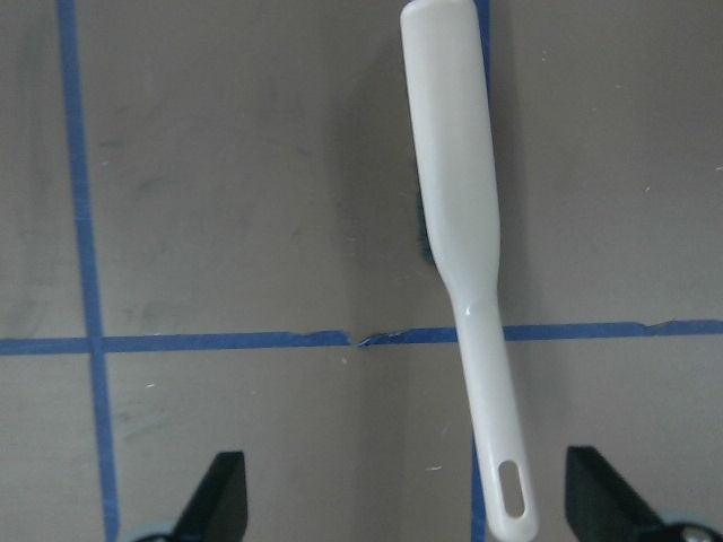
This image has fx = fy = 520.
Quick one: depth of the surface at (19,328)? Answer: ~12.3in
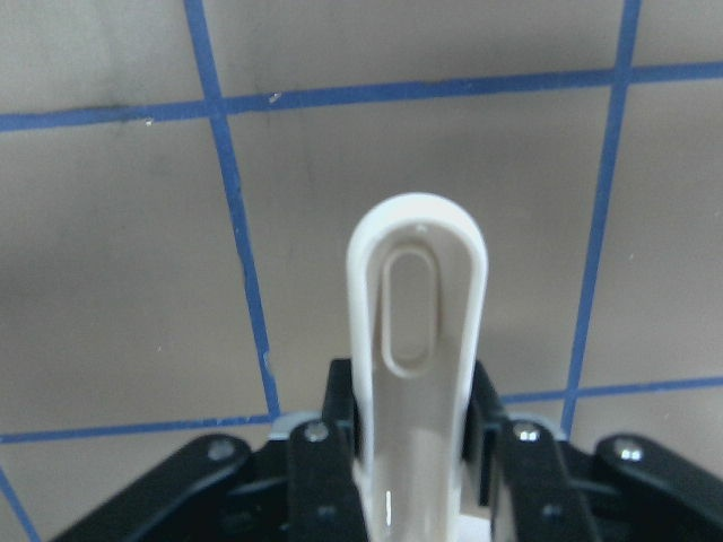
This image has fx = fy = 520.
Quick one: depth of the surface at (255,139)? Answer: ~12.2in
